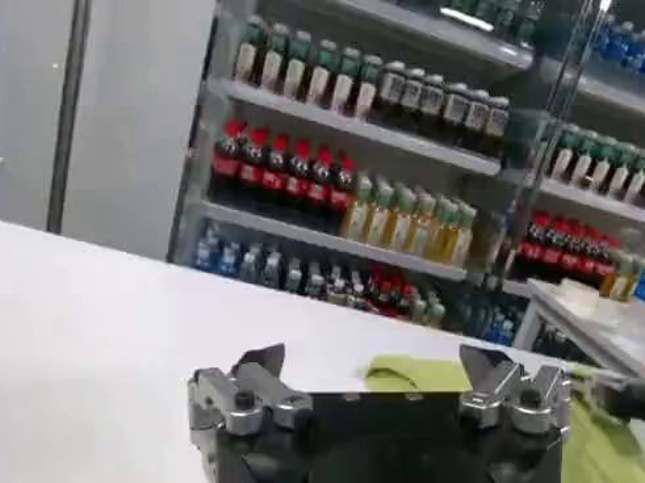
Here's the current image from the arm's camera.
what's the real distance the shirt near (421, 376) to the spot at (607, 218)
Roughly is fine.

1.62 m

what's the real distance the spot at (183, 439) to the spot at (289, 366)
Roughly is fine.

0.15 m

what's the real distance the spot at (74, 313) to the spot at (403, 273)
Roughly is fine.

1.18 m

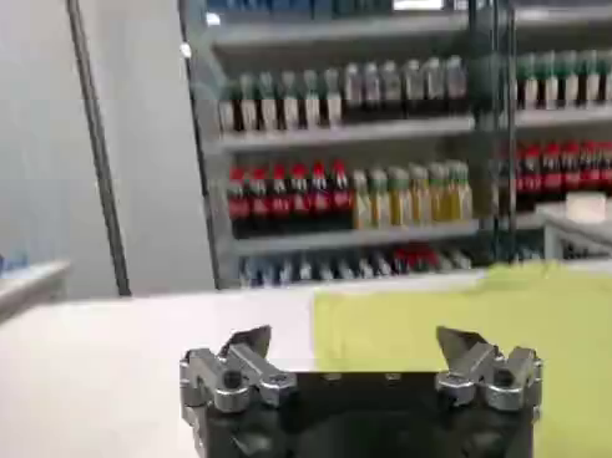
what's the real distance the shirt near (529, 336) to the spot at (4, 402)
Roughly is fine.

0.59 m

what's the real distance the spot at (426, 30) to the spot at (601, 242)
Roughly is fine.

0.87 m

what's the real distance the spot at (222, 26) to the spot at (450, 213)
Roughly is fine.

1.00 m

